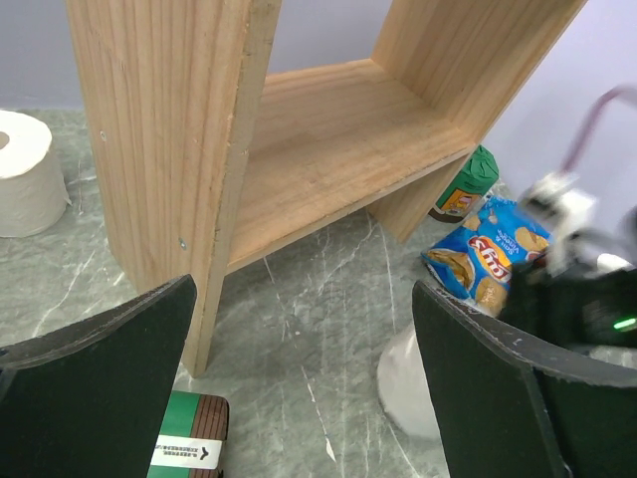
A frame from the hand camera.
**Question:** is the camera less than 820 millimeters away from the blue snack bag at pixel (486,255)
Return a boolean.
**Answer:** True

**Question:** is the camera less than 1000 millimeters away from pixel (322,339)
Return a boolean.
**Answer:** True

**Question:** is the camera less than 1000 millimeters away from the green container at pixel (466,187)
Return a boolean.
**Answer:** True

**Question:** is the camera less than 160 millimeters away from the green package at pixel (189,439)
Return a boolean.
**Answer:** False

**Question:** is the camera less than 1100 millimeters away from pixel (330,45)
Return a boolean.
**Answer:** True

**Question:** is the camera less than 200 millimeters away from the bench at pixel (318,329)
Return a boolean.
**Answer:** False

